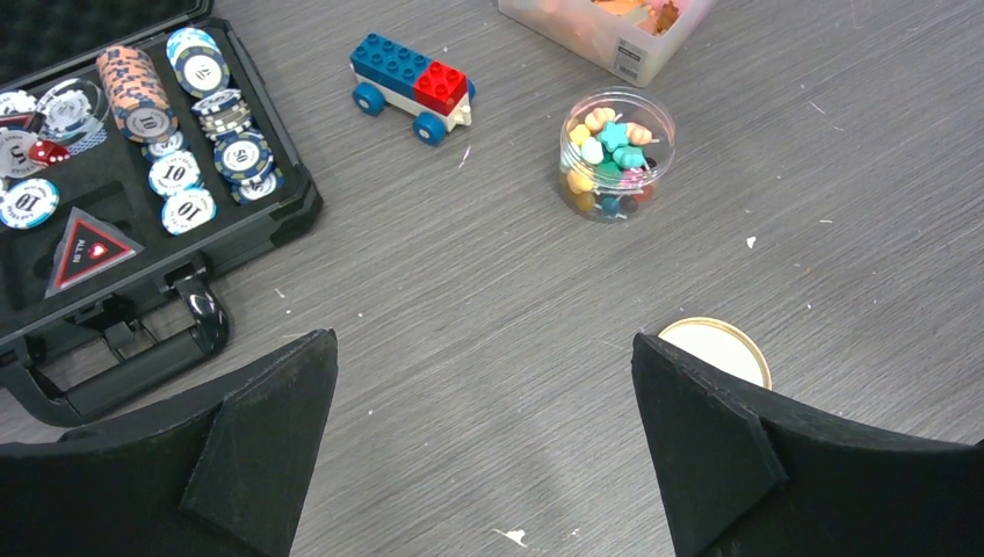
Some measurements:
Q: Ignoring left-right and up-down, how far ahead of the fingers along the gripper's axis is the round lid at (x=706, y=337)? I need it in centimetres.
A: Approximately 11.9 centimetres
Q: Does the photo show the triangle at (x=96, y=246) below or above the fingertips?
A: Above
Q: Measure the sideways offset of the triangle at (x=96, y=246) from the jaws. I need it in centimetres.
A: Left by 27.4 centimetres
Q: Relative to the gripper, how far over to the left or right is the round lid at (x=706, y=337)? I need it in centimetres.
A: Right by 15.7 centimetres
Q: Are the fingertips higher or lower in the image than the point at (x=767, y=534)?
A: Higher
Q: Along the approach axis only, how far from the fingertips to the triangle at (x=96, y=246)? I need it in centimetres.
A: Approximately 16.0 centimetres
